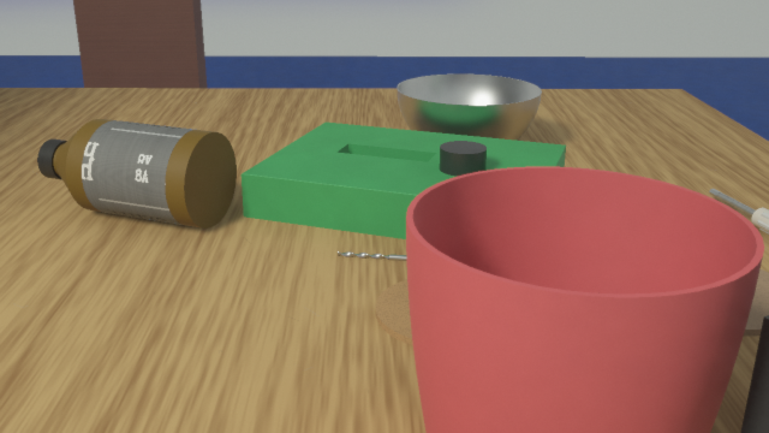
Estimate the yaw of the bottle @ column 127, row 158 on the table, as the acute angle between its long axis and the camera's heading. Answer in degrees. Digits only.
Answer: 70
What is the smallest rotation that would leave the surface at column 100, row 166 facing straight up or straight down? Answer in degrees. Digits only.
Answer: 70
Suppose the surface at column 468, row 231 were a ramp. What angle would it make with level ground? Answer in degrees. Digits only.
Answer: 87
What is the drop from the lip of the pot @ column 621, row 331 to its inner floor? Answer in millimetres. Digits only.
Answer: 98
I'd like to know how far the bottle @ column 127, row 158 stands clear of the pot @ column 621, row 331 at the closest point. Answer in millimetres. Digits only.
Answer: 230
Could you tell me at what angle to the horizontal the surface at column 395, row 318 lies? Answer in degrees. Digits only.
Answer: 0
